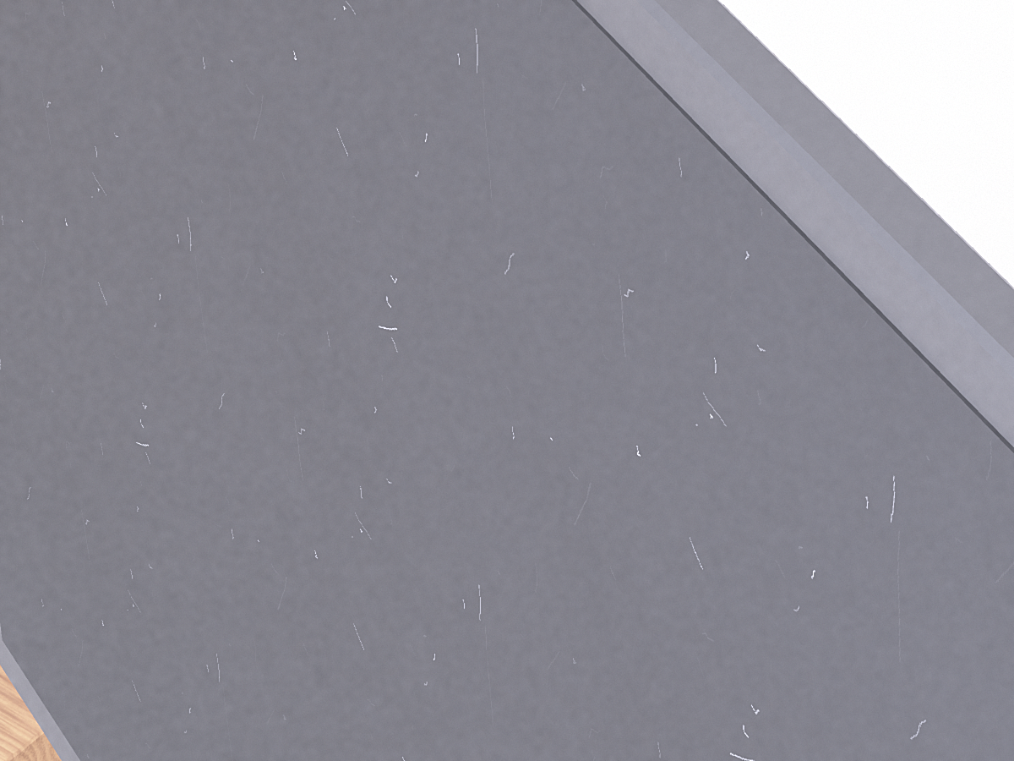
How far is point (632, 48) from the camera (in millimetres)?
438

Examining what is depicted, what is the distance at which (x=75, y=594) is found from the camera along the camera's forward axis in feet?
2.37

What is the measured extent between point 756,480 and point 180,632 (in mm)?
242

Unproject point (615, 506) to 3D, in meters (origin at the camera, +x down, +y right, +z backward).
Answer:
(0.015, 0.013, -0.482)

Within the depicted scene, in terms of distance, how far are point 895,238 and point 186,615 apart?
0.28 m

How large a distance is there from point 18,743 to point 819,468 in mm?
448

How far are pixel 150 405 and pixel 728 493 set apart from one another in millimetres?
209

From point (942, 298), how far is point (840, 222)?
0.059ft

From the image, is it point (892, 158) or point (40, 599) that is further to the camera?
point (892, 158)

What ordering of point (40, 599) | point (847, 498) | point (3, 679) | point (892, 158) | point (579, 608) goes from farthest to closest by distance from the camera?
point (892, 158) > point (3, 679) > point (40, 599) > point (579, 608) > point (847, 498)

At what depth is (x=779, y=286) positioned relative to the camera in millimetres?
423

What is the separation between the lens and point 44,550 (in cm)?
73.2

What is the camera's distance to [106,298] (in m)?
0.65

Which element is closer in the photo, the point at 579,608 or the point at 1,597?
the point at 579,608

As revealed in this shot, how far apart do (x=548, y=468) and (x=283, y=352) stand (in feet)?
0.29

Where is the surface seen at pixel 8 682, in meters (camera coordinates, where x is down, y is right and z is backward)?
(0.066, -0.109, -0.863)

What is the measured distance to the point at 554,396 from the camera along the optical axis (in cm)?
48.9

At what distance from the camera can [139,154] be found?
60.6cm

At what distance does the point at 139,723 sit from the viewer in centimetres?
71.1

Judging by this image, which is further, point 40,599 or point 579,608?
point 40,599

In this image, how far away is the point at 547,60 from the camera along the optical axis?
0.46 metres

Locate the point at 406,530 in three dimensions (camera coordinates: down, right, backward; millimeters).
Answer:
(21, -14, -552)

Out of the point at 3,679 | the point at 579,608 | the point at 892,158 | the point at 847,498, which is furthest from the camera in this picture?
the point at 892,158
